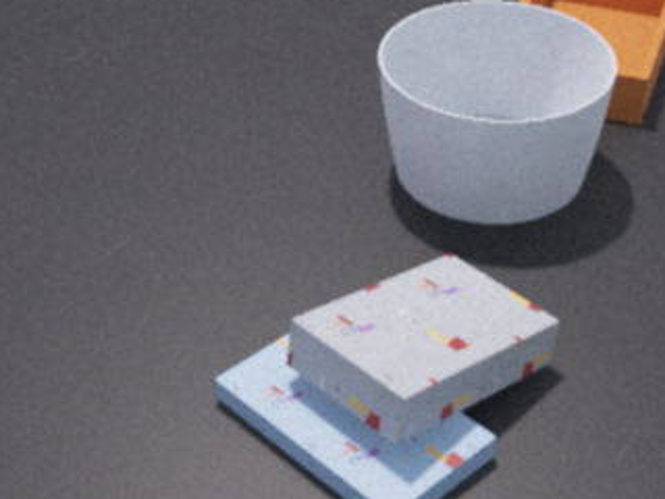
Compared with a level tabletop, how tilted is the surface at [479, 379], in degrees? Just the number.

90

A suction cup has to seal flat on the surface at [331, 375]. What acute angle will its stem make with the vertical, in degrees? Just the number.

79

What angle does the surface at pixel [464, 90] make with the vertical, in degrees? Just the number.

11

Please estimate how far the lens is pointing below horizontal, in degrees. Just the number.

38

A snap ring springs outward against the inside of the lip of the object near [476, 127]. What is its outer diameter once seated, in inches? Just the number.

5.8

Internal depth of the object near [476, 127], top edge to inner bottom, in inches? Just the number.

3.2

